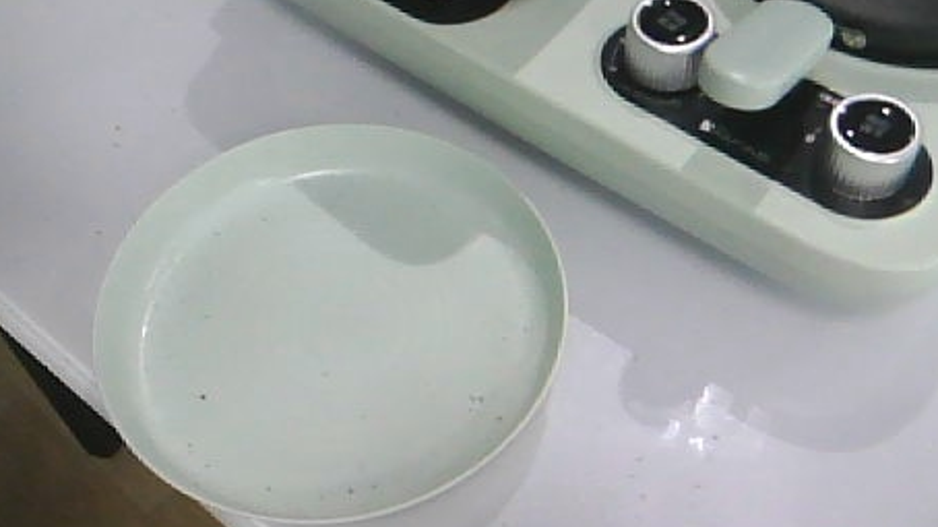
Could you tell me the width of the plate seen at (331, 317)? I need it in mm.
The plate seen at (331, 317): about 185 mm.

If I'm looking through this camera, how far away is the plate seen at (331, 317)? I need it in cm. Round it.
42 cm or so.

